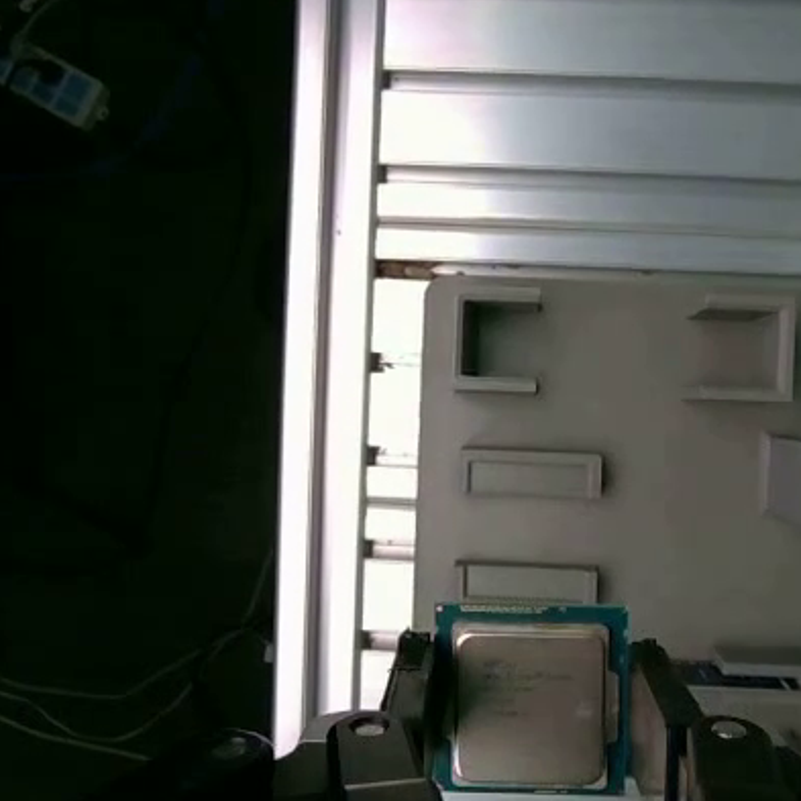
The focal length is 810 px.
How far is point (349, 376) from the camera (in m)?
0.35
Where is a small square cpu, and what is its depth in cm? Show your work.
Pixel: (539, 671)
Opposite edges: (530, 608), (530, 789)
Apparent span = 789 - 608 = 181 px
Physical span ~ 3.5 cm
Distance from the camera = focal length * physical span / apparent span = 810 * 3.5 / 181 = 15.7 cm
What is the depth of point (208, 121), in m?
1.18
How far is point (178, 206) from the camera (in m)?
1.19
